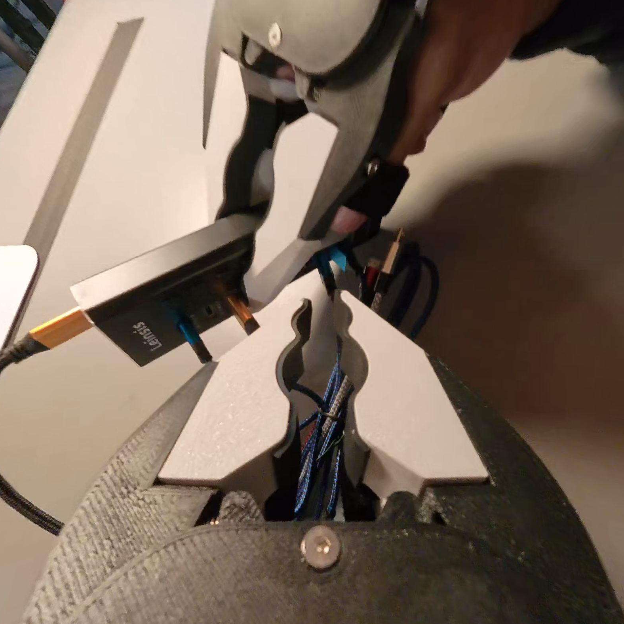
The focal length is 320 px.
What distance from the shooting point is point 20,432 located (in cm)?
25.9

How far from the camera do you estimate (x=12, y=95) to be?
2.581m

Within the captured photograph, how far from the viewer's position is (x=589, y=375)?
0.157 metres

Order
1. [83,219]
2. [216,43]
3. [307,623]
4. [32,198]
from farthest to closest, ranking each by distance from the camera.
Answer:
1. [32,198]
2. [83,219]
3. [216,43]
4. [307,623]

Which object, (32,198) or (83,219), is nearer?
(83,219)

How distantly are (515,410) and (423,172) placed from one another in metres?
0.168

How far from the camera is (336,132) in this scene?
110 millimetres

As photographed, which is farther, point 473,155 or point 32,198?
point 32,198

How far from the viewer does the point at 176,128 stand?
0.339 meters

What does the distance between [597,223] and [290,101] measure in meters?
0.182

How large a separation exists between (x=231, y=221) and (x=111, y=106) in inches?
14.00

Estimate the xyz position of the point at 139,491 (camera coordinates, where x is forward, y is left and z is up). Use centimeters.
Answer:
(6.1, 3.3, -3.5)

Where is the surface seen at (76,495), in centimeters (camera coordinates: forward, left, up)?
(22.3, 16.7, -13.2)

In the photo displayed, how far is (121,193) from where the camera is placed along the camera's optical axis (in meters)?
0.329

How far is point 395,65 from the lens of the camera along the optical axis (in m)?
0.094

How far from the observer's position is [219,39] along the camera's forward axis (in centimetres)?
13.8

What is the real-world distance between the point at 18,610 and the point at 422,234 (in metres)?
0.366
